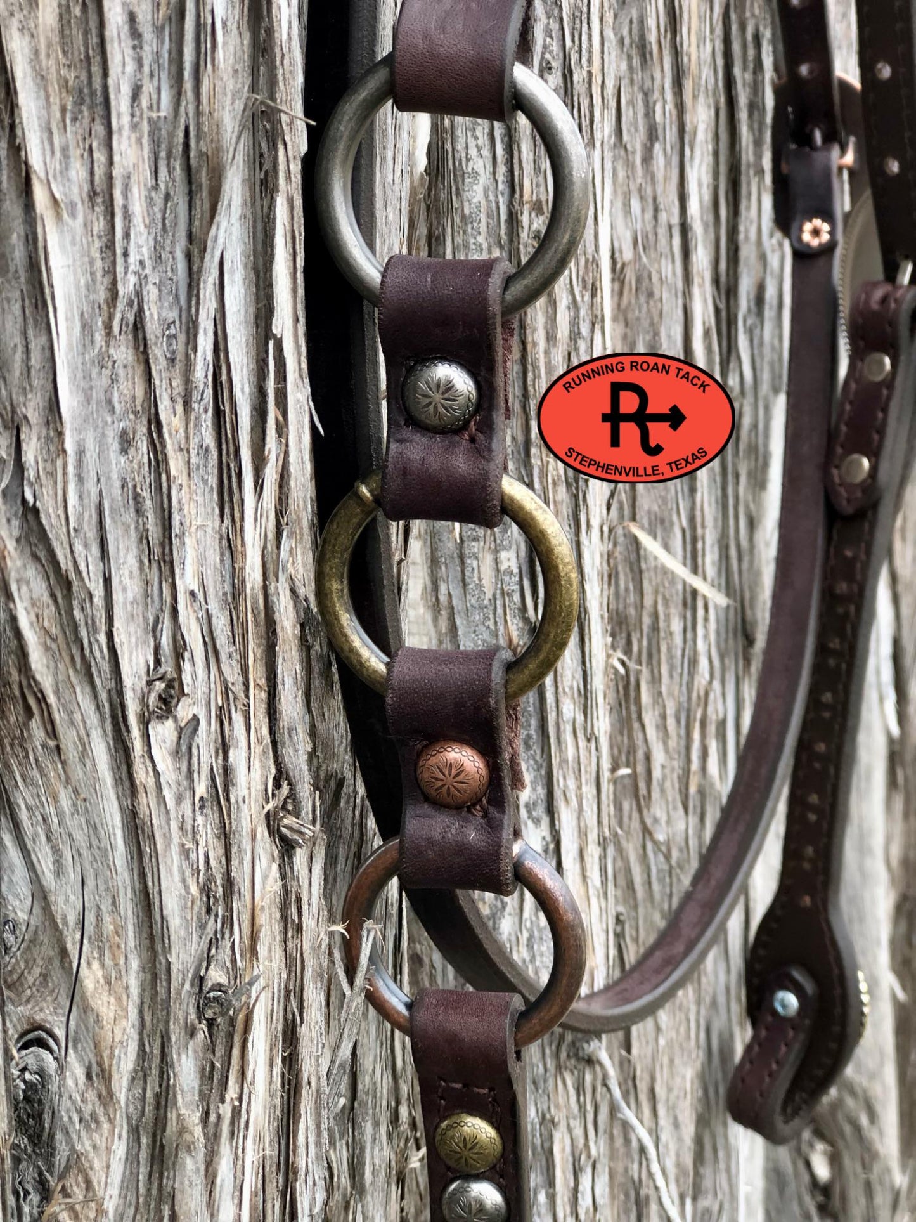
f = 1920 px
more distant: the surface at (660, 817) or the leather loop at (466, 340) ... the surface at (660, 817)
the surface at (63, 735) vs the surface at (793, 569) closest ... the surface at (63, 735)
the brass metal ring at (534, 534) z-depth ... 30.2 cm
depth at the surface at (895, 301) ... 40.0 cm
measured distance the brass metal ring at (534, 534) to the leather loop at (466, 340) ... 3.2 cm
